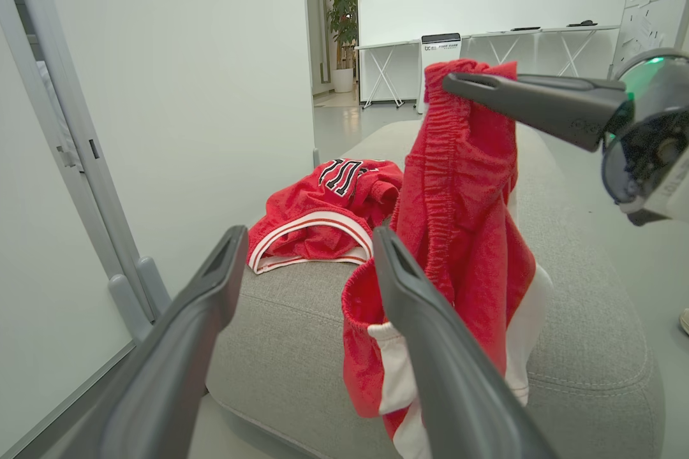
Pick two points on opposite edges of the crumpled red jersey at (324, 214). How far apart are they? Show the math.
Physical size ≈ 13.1 cm
Edge pixels: (320, 165), (328, 260)
Apparent size = √((328 - 320)² + (260 - 165)²) = 95 px
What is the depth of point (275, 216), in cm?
42.2
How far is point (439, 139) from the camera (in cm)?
17.5
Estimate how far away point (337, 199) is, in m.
0.398
